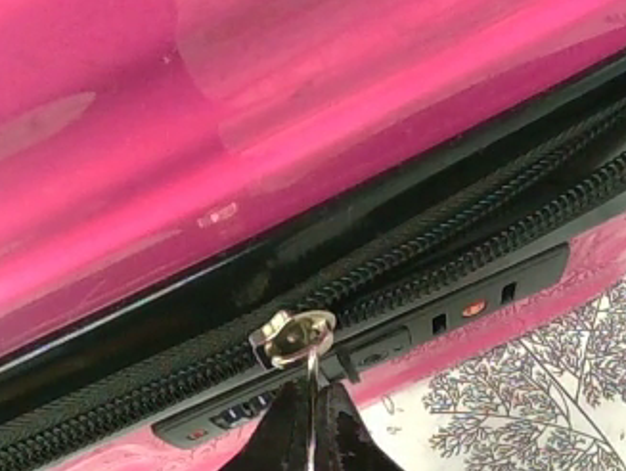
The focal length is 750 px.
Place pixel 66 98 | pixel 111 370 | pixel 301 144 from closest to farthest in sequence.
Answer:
pixel 66 98, pixel 301 144, pixel 111 370

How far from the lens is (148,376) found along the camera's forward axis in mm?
141

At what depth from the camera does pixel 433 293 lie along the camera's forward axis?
14.4cm

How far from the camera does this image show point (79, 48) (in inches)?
3.69

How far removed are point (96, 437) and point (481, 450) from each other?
13.2cm

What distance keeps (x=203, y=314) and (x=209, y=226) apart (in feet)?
0.065

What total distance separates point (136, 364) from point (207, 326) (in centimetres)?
1.6

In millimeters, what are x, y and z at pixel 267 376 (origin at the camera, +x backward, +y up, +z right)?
(-144, -27, -9)

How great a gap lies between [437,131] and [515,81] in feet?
0.049

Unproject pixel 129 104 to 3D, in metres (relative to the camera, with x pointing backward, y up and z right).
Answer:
(-0.102, 0.017, -0.025)

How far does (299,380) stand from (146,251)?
39 millimetres

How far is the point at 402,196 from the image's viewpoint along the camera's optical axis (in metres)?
0.136

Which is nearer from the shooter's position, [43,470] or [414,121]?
[414,121]

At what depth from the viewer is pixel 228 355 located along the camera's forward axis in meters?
0.141

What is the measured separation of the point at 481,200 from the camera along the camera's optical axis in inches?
5.46

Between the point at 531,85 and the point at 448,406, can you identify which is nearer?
the point at 531,85

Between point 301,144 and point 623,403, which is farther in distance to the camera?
point 623,403

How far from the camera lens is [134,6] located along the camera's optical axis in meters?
0.092

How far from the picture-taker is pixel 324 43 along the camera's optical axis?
0.106m

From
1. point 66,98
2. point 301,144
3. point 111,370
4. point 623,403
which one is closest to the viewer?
point 66,98

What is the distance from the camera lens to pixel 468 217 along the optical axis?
139 millimetres

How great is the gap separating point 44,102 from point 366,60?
0.045 metres

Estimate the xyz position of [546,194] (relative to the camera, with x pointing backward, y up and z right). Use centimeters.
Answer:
(-14.0, 0.7, 4.3)
